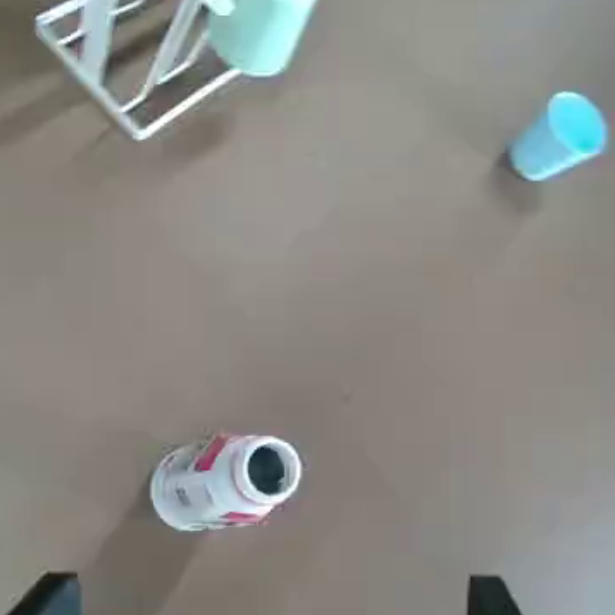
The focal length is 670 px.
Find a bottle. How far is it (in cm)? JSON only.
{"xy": [224, 479], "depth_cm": 39.5}
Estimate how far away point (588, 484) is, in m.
0.73
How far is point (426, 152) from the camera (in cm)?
73.8
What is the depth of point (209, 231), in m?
0.61
